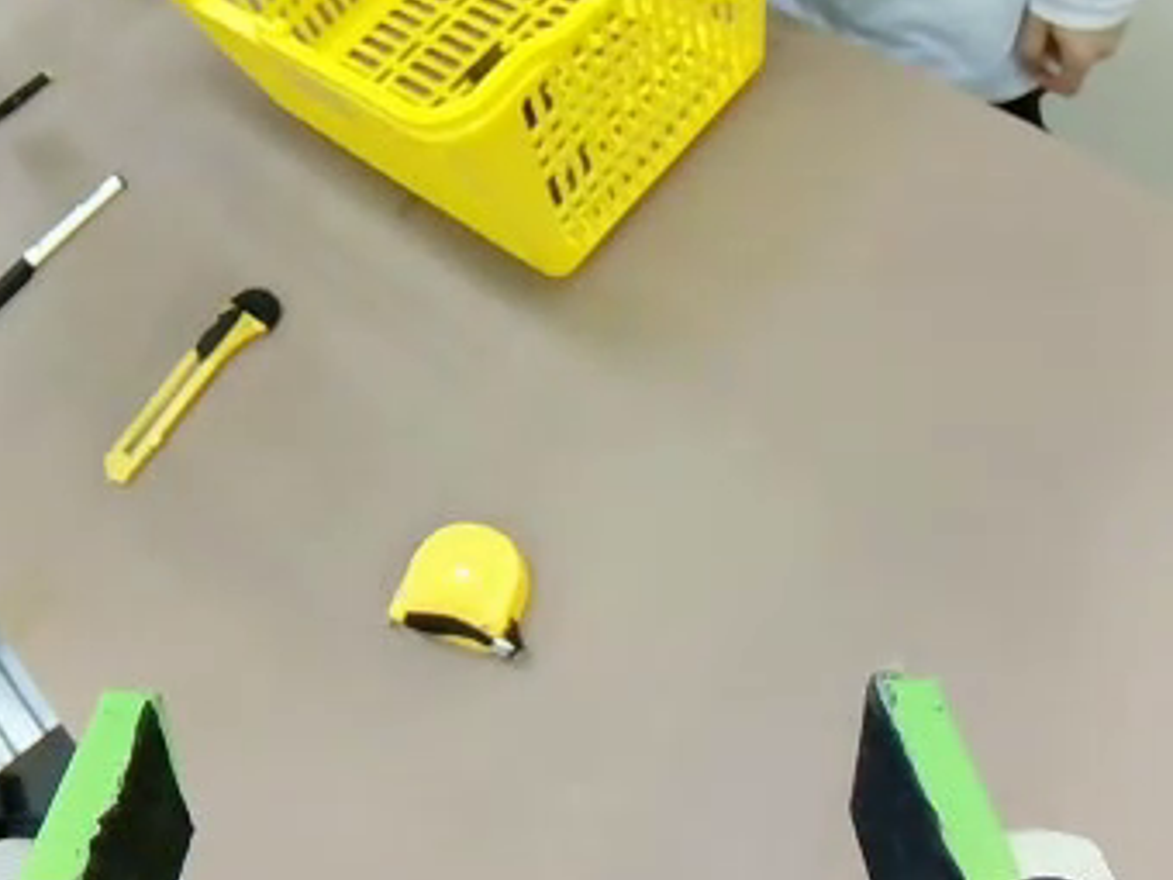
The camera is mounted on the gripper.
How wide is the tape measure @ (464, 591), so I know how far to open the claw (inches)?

Approximately 2.4 inches

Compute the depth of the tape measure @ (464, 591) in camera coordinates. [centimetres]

Approximately 58.5 centimetres

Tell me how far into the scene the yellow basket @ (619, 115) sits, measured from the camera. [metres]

Approximately 0.617 metres

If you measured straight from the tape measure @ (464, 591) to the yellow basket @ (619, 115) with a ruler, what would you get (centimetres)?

Approximately 24.4 centimetres

